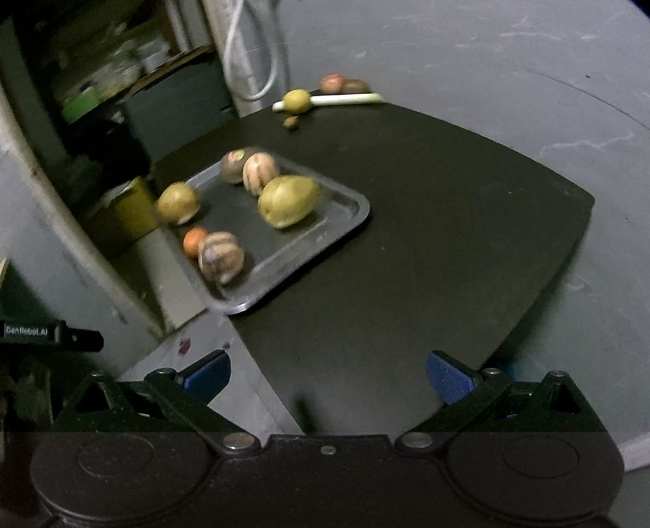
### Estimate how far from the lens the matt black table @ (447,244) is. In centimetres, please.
Roughly 29 cm

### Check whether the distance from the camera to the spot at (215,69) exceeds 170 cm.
Nope

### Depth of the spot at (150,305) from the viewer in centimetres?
Roughly 117 cm

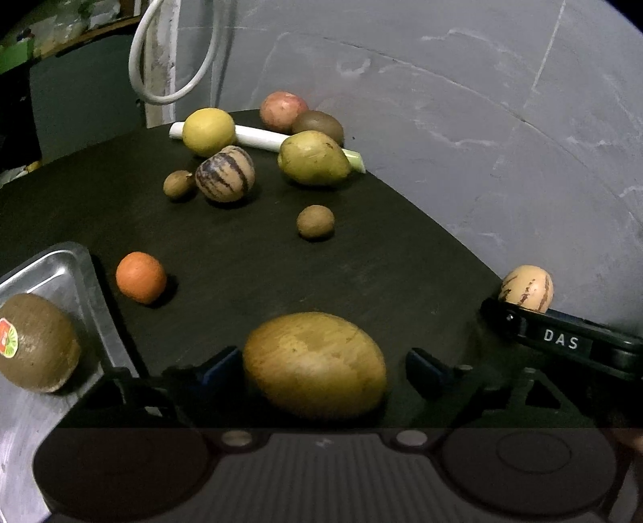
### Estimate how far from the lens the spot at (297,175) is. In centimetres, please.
Roughly 27 cm

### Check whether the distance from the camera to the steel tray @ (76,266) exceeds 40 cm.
Nope

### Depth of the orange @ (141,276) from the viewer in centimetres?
Roughly 15 cm

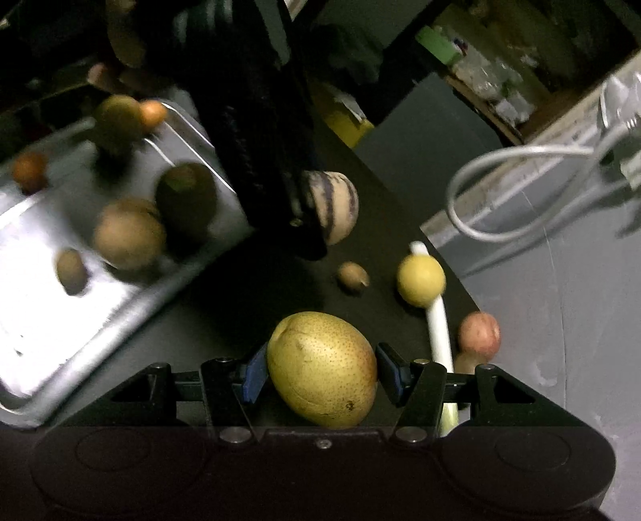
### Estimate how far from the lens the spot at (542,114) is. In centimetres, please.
Roughly 117 cm

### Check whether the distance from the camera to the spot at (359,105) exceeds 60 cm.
Yep

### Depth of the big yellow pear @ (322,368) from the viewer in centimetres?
Roughly 12 cm

